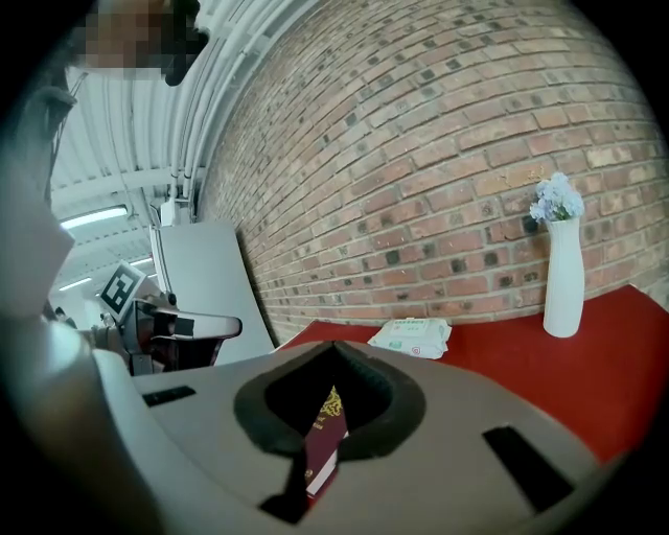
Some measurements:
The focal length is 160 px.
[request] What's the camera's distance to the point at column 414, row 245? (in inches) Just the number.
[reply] 16.1
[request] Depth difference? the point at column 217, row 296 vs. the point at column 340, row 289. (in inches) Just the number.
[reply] 9.1
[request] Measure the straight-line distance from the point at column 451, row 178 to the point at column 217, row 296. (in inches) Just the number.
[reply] 47.7
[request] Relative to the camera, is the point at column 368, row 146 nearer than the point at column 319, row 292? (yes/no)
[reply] yes
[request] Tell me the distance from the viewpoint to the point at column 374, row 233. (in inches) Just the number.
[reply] 18.6
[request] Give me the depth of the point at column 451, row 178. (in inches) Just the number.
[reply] 12.0
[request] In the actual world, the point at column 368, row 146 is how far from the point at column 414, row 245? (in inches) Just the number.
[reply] 12.8
